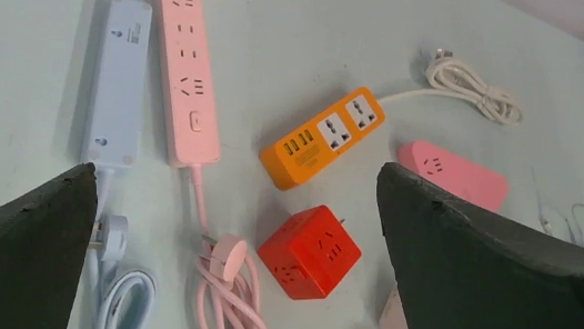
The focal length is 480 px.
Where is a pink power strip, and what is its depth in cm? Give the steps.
Pixel: (471, 181)
Edges: (398, 149), (504, 196)
Size in the image = √((504 − 398)² + (196 − 149)²) = 116 px
True size ≈ 13.7 cm
Distance from the camera = focal length × true size / size in the image = 480 × 13.7 / 116 = 56.7 cm
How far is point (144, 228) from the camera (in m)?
0.417
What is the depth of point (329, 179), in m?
0.523
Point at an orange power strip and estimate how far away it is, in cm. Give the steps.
Pixel: (308, 150)
Edges: (311, 119), (336, 158)
Size in the image = √((336 − 311)² + (158 − 119)²) = 46 px
True size ≈ 4.7 cm
Distance from the camera = focal length × true size / size in the image = 480 × 4.7 / 46 = 49.0 cm
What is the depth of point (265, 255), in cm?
44.2
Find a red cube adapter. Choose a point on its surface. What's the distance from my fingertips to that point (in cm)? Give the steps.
Where the fingertips would meet: at (235, 174), depth ≈ 14.9 cm
Red cube adapter: at (311, 253), depth ≈ 41.3 cm
Ahead = object depth − fingertip depth = 41.3 − 14.9 = 26.4 cm
Right of the fingertips ≈ 6.2 cm
Down from the fingertips ≈ 10.3 cm
Total distance = √(ahead² + right² + down²) = √(26.4² + 6.2² + 10.3²) = 29.0 cm
